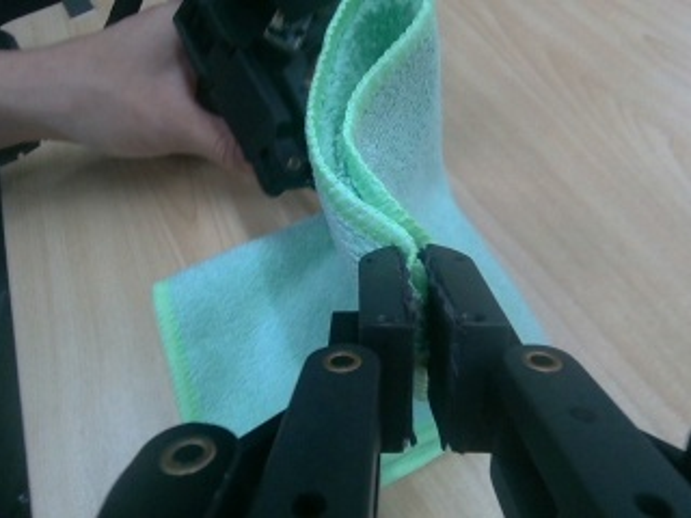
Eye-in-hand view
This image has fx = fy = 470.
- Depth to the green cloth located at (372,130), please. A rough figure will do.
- 16 cm.
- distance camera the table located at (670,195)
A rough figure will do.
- 21 cm.
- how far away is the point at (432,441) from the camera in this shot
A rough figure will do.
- 18 cm.
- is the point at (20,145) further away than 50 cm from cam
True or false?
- False.
